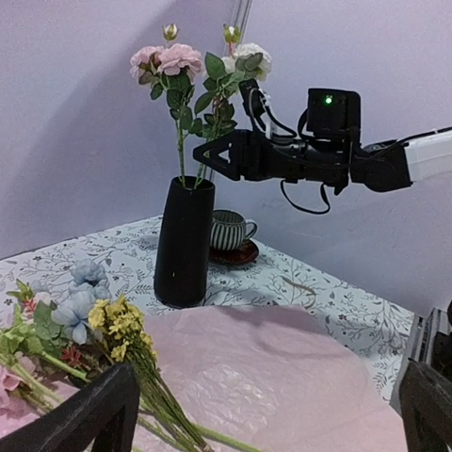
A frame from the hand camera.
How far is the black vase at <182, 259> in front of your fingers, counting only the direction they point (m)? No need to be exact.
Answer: 0.36 m.
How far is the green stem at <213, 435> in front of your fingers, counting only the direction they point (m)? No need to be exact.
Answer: 0.11 m.
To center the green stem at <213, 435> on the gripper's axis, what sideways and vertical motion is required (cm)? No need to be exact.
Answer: Left: 6 cm; down: 26 cm.
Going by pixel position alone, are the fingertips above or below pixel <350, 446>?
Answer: Above.
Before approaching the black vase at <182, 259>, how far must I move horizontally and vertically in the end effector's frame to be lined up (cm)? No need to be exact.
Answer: Left: 14 cm; down: 18 cm.
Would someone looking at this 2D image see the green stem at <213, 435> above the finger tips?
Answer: No.
